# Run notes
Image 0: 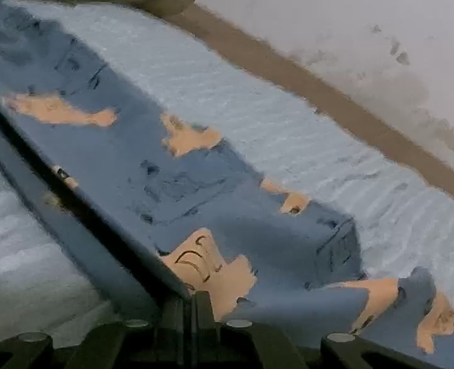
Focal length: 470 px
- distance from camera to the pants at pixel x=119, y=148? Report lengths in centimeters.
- About 28.9cm from the camera.
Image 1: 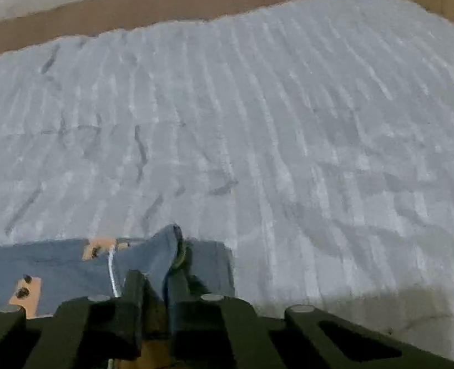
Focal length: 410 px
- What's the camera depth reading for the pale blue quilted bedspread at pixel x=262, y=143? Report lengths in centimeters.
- 28.5cm, roughly.
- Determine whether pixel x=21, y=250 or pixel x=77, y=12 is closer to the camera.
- pixel x=21, y=250
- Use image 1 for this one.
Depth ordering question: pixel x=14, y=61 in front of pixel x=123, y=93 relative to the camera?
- no
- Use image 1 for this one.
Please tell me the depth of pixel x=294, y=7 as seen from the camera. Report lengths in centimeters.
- Roughly 50.6cm.
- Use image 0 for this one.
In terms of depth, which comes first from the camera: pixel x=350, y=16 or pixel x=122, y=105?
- Pixel x=122, y=105 is nearer.
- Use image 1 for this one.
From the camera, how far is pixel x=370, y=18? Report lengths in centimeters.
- 44.3cm from the camera.
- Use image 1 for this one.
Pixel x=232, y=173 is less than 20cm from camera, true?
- no
